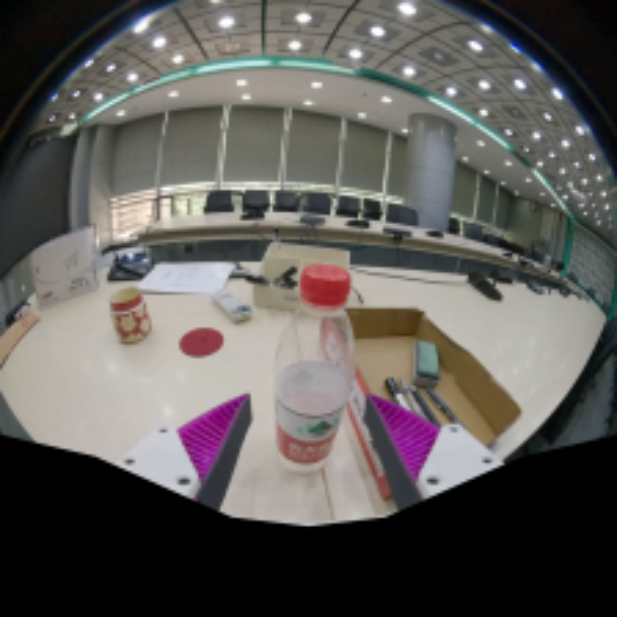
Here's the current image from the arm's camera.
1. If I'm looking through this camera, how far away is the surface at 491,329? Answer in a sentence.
From the viewpoint of this photo, the surface at 491,329 is 56.7 centimetres away.
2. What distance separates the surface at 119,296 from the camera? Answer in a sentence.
The surface at 119,296 lies at roughly 37.6 centimetres from the camera.
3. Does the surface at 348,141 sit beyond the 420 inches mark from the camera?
no
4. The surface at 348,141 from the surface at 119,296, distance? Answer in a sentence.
The estimated distance from the surface at 119,296 to the surface at 348,141 is 591.9 centimetres.
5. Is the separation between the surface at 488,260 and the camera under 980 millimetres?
no
